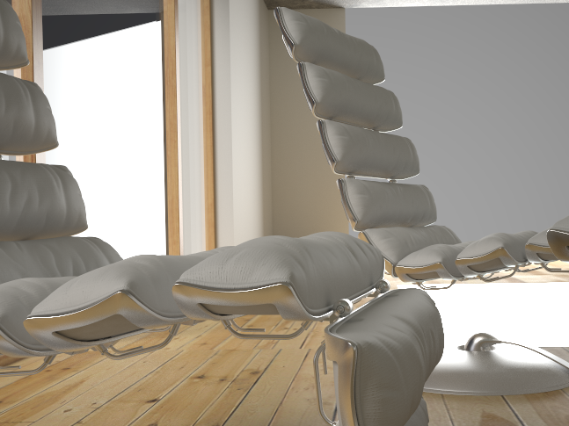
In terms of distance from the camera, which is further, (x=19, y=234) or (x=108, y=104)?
(x=108, y=104)

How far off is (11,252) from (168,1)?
3.59 meters

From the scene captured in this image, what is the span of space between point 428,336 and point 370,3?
22.0ft

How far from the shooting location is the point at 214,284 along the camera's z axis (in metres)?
0.77

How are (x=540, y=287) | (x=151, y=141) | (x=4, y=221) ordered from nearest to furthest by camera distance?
(x=4, y=221) → (x=151, y=141) → (x=540, y=287)

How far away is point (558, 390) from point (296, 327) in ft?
4.51

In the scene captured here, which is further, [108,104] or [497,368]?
[108,104]

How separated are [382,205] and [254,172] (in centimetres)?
455

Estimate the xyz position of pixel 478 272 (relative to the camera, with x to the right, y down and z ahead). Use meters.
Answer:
(0.46, 0.14, 1.83)

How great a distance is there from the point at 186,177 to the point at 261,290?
409 cm

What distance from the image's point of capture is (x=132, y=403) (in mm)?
1814

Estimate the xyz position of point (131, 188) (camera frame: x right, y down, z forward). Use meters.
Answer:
(-0.71, -0.11, 3.70)

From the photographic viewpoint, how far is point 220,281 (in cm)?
77

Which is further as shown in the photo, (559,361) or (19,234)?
(559,361)

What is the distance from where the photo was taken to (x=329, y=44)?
2120 millimetres

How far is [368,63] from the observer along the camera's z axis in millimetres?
2344

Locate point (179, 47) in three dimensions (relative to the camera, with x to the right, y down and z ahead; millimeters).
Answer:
(-611, -971, 4690)

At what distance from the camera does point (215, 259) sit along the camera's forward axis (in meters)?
0.79

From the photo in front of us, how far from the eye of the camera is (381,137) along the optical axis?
2164 millimetres

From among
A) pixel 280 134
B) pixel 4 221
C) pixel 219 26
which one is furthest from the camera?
pixel 280 134

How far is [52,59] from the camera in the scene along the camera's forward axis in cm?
284

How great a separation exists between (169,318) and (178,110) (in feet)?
12.4

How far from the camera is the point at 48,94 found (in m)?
2.80
